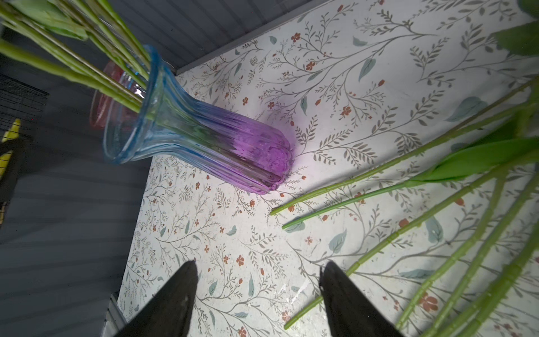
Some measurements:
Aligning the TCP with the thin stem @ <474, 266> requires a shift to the right.
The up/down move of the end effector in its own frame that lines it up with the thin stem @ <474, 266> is 0.053 m down.
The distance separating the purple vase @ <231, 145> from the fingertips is 0.143 m.
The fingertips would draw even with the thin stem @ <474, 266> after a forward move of 0.040 m.
